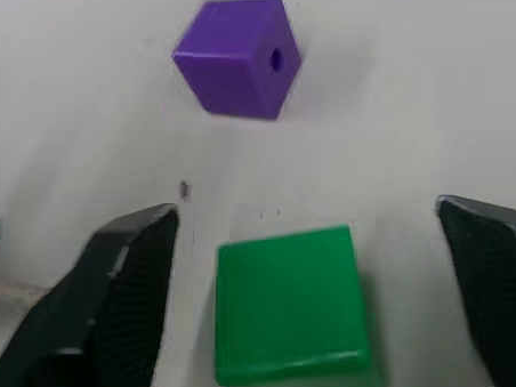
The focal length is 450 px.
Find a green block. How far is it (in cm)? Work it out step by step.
Pixel: (291, 305)
Edges: (215, 330), (365, 309)
Size in pixels = sqrt((365 - 215)^2 + (330 - 309)^2) = 151 px
Physical size: about 3.1 cm
Distance from the camera = focal length * physical size / size in pixels = 450 * 3.1 / 151 = 9.2 cm
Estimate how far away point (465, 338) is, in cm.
9.7
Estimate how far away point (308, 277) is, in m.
0.09
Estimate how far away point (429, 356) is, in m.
0.10
